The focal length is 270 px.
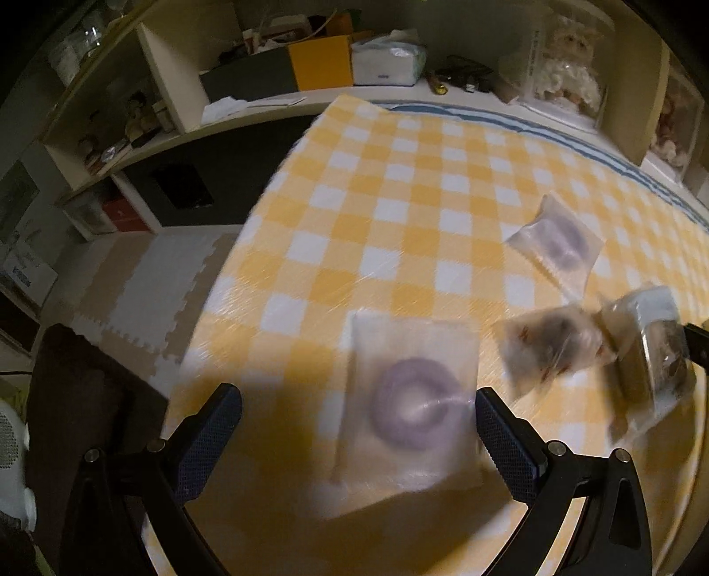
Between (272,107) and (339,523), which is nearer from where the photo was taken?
(339,523)

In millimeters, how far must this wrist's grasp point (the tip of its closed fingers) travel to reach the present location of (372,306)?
37

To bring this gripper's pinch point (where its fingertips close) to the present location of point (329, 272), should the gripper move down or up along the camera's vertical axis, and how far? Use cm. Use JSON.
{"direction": "up", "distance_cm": 5.3}

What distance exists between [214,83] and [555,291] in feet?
1.743

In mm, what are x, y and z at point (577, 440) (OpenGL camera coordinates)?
(112, -66, -96)

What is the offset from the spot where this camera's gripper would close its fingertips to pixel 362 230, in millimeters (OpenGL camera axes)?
(6, 79, -26)

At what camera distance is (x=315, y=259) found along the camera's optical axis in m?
0.148

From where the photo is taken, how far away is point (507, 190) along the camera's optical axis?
0.546 ft

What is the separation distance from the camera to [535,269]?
13.7 centimetres

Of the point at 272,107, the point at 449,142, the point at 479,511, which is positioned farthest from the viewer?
the point at 272,107

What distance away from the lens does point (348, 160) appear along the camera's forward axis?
0.183 m

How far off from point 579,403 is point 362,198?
0.563ft

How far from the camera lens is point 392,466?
101 mm

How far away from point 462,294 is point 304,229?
0.093 m

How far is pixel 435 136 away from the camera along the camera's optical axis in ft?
0.656

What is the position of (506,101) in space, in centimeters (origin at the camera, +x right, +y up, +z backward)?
(20.3, 27.1, -25.6)

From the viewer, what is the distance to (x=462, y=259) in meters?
0.144

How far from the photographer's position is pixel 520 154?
0.181m

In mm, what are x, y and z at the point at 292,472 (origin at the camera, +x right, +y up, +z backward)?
(-26, -70, -105)

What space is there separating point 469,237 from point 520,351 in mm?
71

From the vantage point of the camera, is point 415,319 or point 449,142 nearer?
point 415,319

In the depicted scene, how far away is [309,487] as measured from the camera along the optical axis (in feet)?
0.335

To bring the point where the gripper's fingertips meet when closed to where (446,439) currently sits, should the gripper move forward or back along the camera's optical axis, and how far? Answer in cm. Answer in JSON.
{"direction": "back", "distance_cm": 2.9}

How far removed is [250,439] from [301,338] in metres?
0.053

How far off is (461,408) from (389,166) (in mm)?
162

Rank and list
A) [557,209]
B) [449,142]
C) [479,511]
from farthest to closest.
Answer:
[449,142], [557,209], [479,511]

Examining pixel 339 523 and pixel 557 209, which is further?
pixel 557 209
